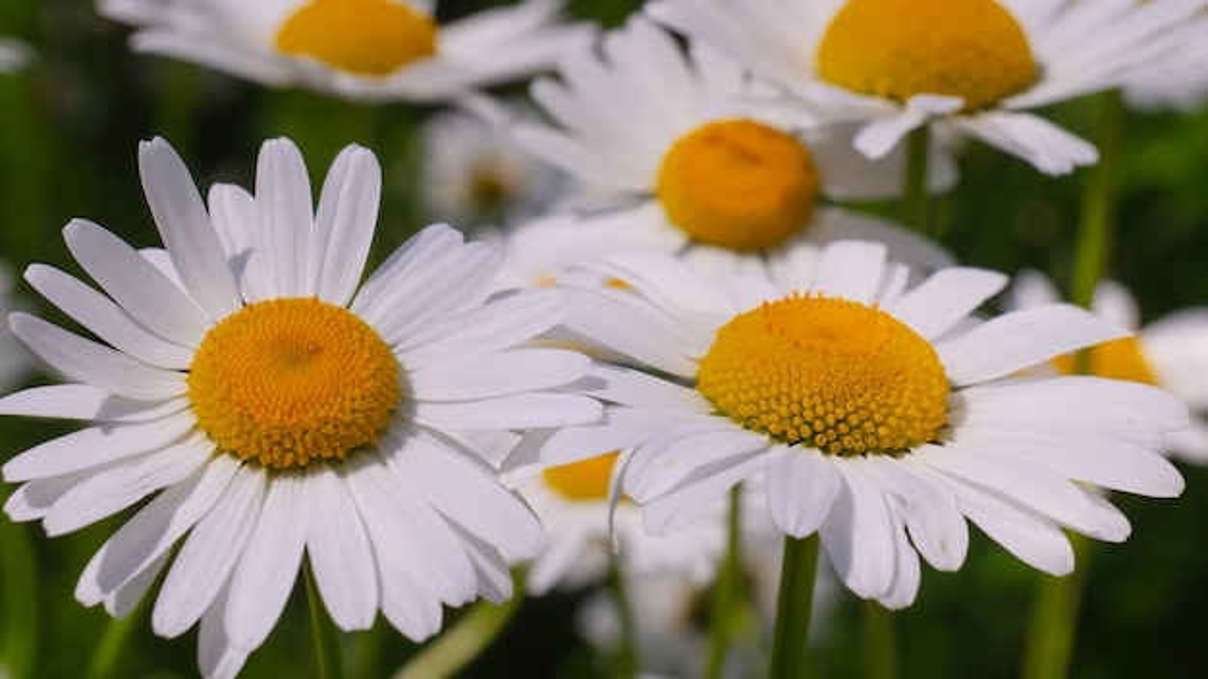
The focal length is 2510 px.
the white daisy petal at x=1023, y=342 how wide
Give it in centimetres. Digits only. Answer: 0.4
From where this photo was taken, how far away is the white daisy petal at x=1023, y=342? Give it in centimetres. Digits only. Answer: 18.9
If you measured straight from the yellow disc floret at x=826, y=377 to the daisy flower at x=865, y=409 with a ruler, what would you get? Give it in centimetres. Digits only. Answer: 0.4
